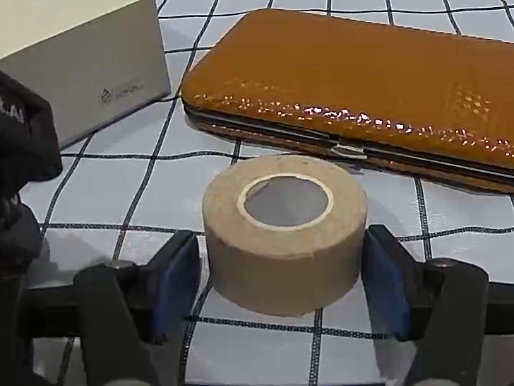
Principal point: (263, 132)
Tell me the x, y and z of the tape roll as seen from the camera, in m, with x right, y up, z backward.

(0.000, -0.028, -0.125)

